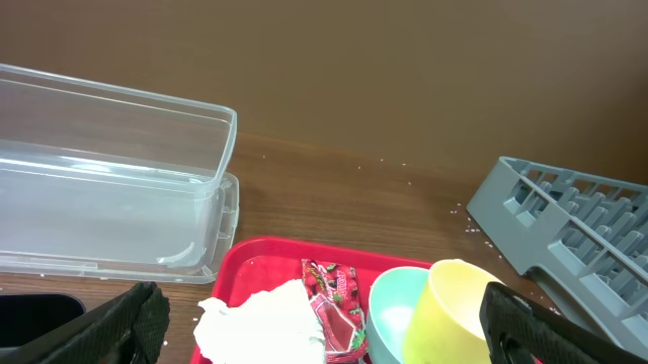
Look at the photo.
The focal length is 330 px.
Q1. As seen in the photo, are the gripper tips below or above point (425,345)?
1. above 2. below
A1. 1. above

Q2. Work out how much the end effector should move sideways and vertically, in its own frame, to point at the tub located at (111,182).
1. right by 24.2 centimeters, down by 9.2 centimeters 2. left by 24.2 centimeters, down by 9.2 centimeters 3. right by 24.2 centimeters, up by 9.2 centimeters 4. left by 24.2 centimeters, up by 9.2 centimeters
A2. 2. left by 24.2 centimeters, down by 9.2 centimeters

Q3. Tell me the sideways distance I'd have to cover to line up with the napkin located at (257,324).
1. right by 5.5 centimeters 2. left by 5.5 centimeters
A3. 2. left by 5.5 centimeters

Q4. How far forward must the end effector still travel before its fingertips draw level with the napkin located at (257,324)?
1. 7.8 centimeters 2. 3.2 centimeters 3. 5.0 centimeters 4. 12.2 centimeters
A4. 4. 12.2 centimeters

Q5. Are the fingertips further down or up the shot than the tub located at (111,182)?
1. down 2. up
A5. 1. down

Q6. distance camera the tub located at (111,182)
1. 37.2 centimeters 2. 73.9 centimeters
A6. 1. 37.2 centimeters

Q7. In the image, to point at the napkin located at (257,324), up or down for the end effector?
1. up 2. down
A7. 2. down

